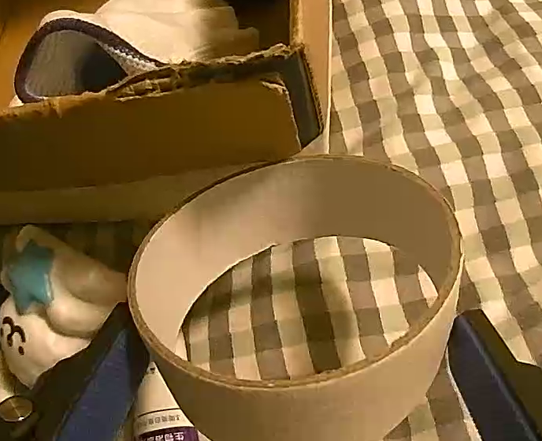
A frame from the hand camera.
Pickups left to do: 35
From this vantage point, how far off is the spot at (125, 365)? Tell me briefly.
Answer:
The camera is separated from the spot at (125, 365) by 97 mm.
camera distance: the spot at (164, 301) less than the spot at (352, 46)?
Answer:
Yes
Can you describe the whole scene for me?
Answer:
A checkered cloth covers the surface, and a worn cardboard box holding some pale fabric sits at the upper left. In front of it is a wide, pale ring that is open in the middle, with dark gripper parts on either side. At the lower left are a white figure with a blue star and a white item with a printed label.
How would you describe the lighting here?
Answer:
Warm, yellowish and somewhat dim
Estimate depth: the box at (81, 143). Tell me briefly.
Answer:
The camera sees the box at (81, 143) at a depth of 131 mm.
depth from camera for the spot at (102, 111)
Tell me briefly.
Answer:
Seen from the camera, the spot at (102, 111) lies at a depth of 116 mm.
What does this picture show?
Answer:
A pale open ring sits on a checkered cloth beside a worn cardboard box, a white figure with a blue star, and a partly hidden tube or bottle.
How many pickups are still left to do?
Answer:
There are 35 pickups left to do.
